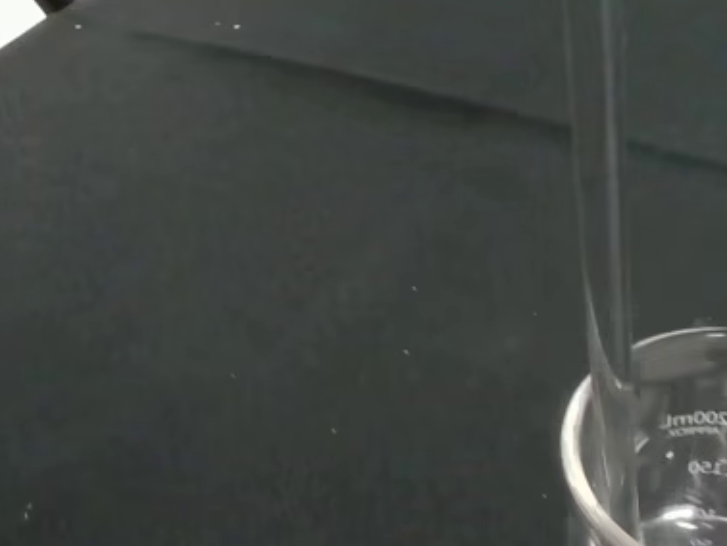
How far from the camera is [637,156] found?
0.457 metres

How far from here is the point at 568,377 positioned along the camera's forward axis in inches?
14.60

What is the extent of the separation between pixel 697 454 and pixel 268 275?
7.86 inches

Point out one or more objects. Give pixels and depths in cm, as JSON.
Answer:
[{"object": "rod", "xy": [595, 148], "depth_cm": 45.7}]

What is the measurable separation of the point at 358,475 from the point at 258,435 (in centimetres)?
3.7

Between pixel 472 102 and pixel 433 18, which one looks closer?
pixel 472 102

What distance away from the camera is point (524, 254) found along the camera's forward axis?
0.419 metres

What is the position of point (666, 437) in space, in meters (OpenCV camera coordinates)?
(0.067, 0.037, 0.259)

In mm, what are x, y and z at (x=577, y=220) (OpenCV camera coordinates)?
(79, -19, 429)

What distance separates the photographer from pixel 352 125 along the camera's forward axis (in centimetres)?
49.3

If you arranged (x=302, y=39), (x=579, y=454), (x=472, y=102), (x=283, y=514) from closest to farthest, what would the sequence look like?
1. (x=579, y=454)
2. (x=283, y=514)
3. (x=472, y=102)
4. (x=302, y=39)

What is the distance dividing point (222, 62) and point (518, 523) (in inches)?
11.55

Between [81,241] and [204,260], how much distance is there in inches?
2.04

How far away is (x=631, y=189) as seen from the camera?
44.1 centimetres

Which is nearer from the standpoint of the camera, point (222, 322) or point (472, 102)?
point (222, 322)

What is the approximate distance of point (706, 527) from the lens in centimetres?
27.4

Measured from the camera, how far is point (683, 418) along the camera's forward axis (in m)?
0.256

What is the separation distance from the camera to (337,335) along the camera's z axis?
1.302 ft
